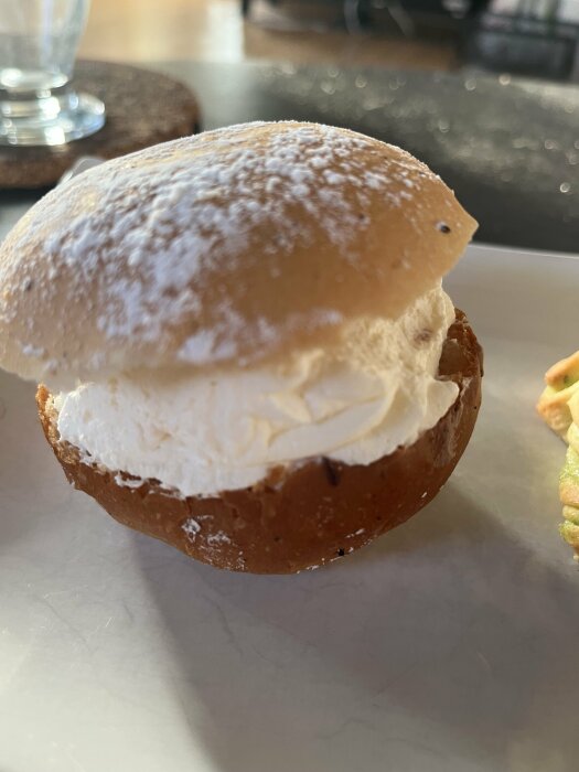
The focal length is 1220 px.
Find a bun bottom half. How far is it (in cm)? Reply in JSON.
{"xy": [295, 492], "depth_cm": 21.2}
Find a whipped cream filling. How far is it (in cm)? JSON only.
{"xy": [269, 408], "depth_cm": 20.7}
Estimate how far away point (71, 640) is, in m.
0.222
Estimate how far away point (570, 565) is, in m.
0.236
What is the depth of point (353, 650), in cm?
22.0
